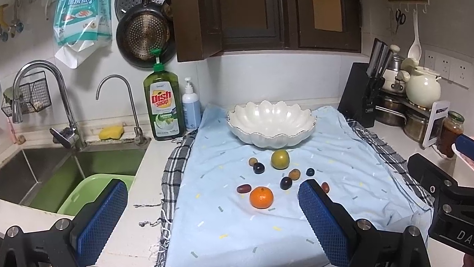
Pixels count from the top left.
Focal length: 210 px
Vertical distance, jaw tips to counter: 22.4 cm.
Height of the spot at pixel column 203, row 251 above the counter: 0.0 cm.
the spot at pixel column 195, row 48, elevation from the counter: 28.9 cm.
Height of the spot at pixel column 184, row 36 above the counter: 32.0 cm.
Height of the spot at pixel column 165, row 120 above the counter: 7.0 cm.
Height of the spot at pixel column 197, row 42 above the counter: 30.3 cm.
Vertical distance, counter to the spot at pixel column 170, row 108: 11.0 cm.
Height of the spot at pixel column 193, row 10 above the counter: 37.3 cm.
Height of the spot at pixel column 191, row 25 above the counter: 34.1 cm.
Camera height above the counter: 30.6 cm.
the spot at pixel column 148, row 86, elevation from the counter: 18.6 cm.
